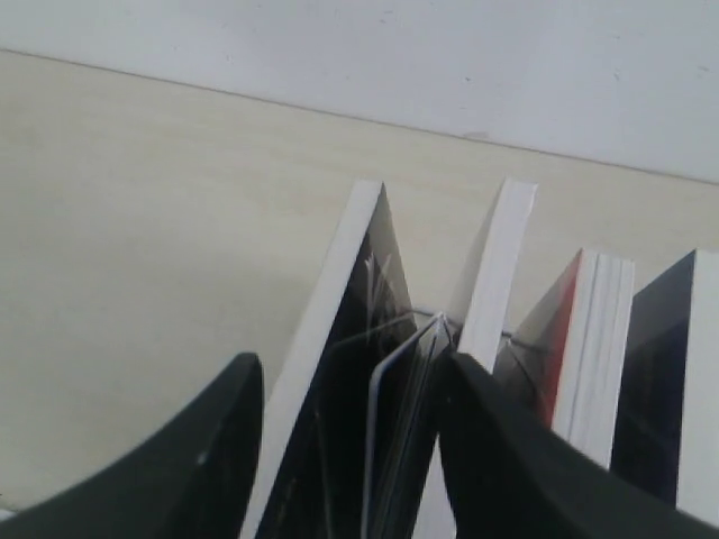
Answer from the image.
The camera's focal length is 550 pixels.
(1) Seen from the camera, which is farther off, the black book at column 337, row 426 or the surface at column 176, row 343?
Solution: The surface at column 176, row 343, it's more distant.
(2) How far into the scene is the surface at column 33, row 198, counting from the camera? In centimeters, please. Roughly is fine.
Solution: Its depth is about 49 cm.
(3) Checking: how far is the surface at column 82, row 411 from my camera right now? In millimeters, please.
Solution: Maybe 390 mm.
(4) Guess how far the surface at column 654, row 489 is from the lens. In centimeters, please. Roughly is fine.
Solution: Looks like 16 cm.
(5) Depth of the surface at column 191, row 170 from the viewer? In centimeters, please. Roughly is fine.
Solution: 48 cm.
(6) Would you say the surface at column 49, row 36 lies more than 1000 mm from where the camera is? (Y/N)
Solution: N
